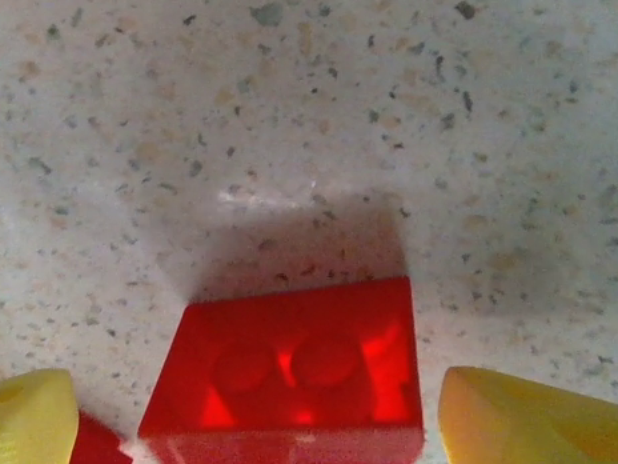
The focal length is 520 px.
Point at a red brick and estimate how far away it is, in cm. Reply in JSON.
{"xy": [287, 387], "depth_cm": 8.6}
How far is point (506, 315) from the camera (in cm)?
9.9
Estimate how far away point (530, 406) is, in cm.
7.3
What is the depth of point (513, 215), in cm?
8.7
